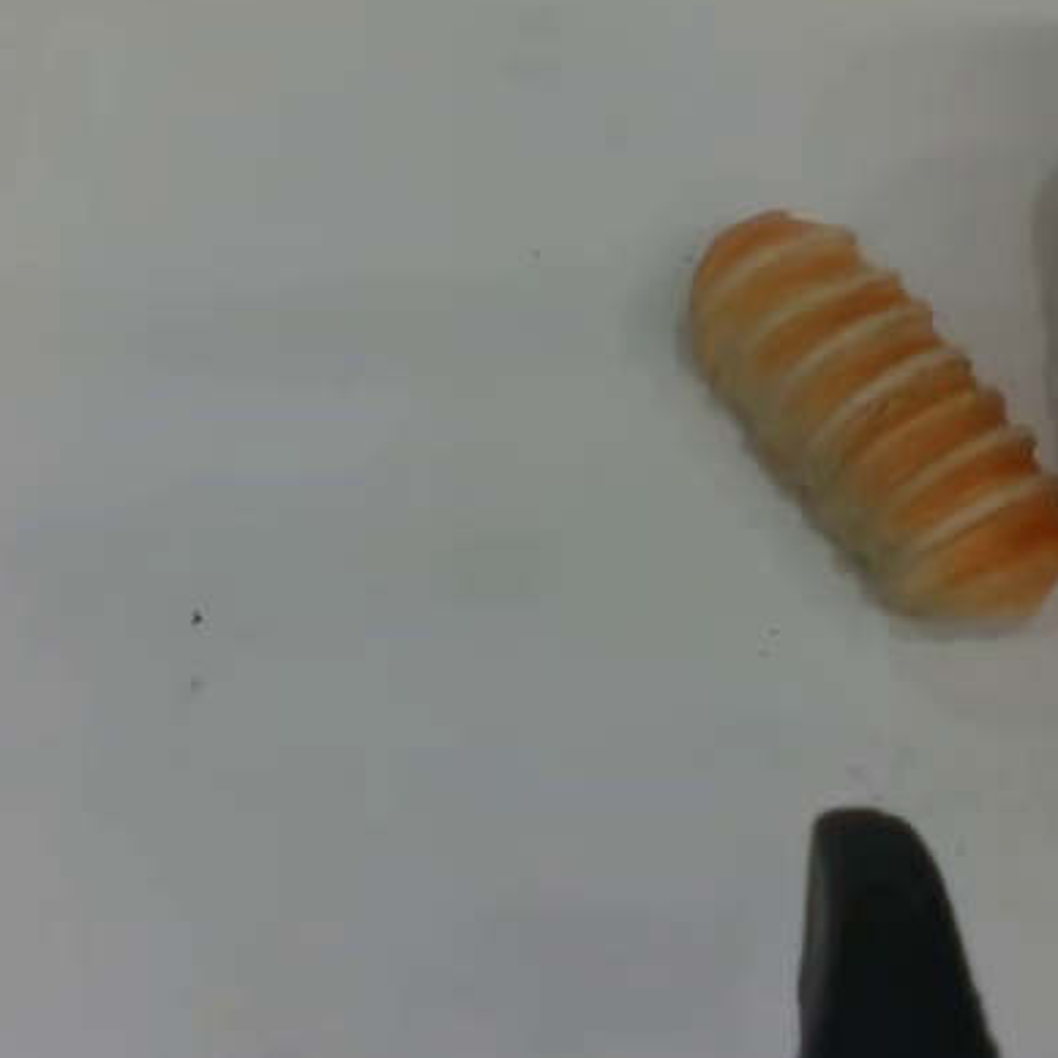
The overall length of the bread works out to 0.15 m.
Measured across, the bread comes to 0.06 m.
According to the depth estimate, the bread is 0.47 m from the camera.
